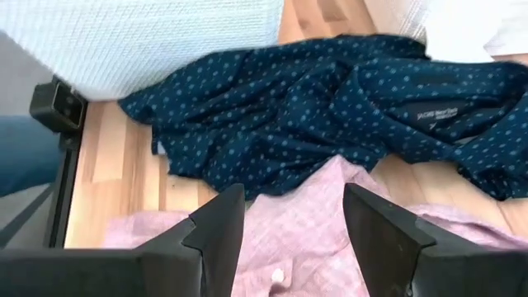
- To get to the pink shirt near 298,262, which way along the depth axis does the navy cloth near 261,110 move, closer to the camera or farther from it?
- closer
- quick one: in the image, would the navy cloth near 261,110 go down or up to get to the pink shirt near 298,262?
- down
- Does the gripper move toward the navy cloth near 261,110 when it travels right? Answer yes or no.
- no
